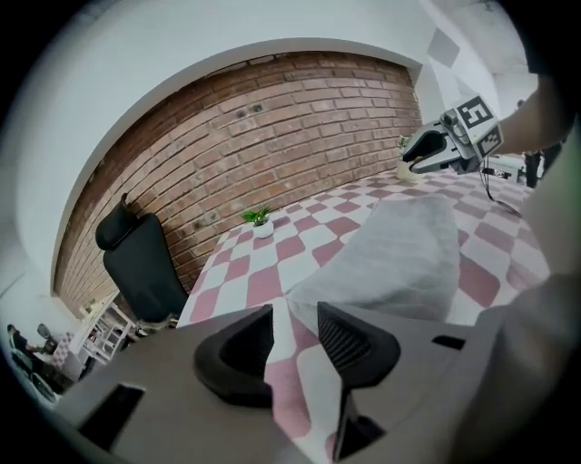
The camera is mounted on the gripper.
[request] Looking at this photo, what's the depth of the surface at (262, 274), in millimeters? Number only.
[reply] 265
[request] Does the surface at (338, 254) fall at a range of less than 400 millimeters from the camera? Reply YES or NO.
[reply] YES
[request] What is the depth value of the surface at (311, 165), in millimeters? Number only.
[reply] 576
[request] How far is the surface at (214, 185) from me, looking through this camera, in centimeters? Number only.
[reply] 52.2
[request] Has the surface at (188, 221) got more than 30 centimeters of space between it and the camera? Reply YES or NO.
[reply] YES
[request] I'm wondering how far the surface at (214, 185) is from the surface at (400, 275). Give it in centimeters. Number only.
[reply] 66.4
